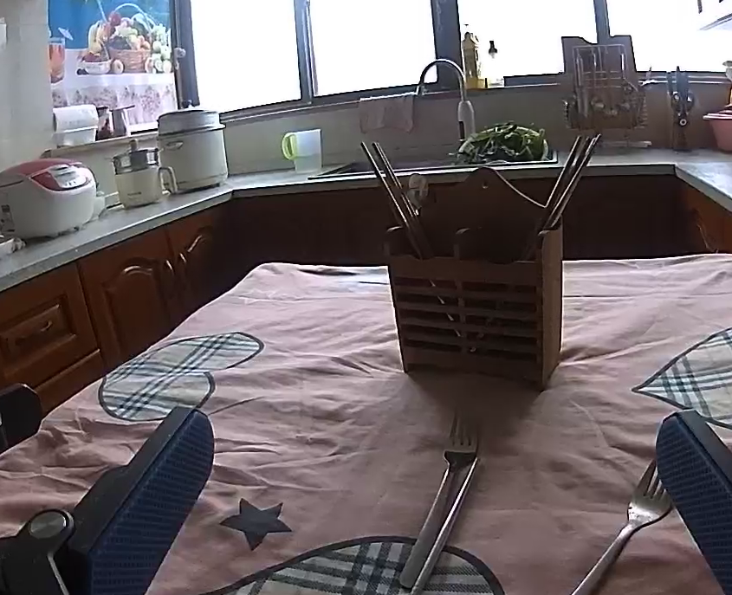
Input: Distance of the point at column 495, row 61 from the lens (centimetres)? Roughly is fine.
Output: The camera is 192 cm from the point at column 495, row 61.
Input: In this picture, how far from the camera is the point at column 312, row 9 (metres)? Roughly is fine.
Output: Close to 2.22 m.
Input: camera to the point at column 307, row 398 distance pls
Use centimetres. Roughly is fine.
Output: I'd say 48 cm.
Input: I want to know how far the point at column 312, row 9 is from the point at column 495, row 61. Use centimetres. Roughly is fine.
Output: Approximately 93 cm.
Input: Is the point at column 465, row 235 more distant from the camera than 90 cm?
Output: no
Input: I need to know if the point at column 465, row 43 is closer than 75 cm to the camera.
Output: no
